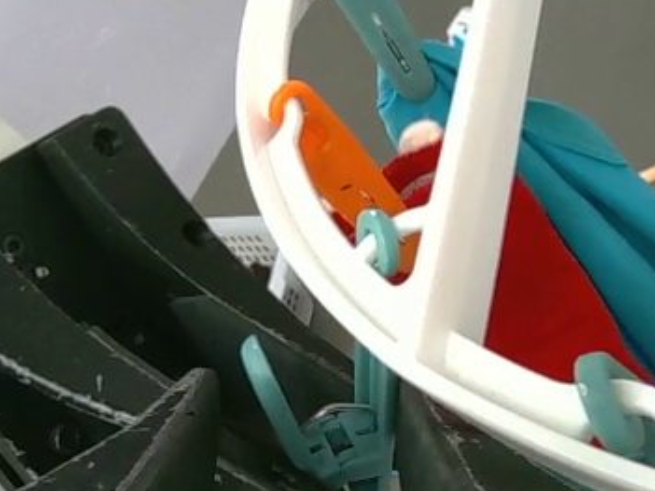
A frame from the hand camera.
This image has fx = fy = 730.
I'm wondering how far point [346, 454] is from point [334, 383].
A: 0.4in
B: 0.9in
B: 0.9in
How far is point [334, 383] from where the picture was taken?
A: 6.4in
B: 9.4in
A: 6.4in
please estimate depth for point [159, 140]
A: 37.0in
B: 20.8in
A: 37.0in
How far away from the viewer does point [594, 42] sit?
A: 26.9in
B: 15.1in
A: 26.9in
